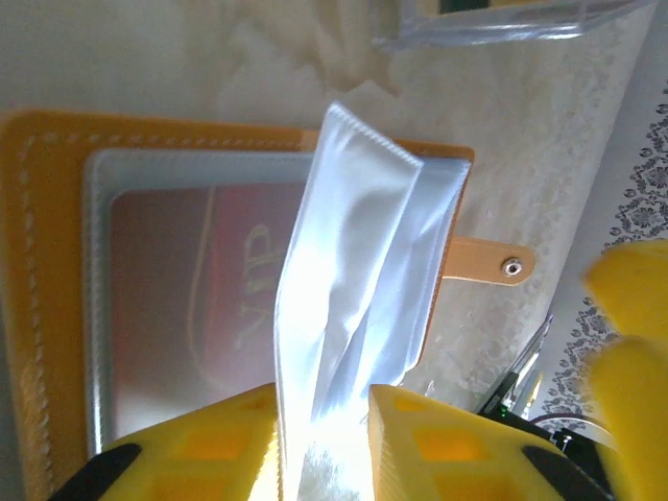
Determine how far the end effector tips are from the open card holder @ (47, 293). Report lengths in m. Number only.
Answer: 0.061
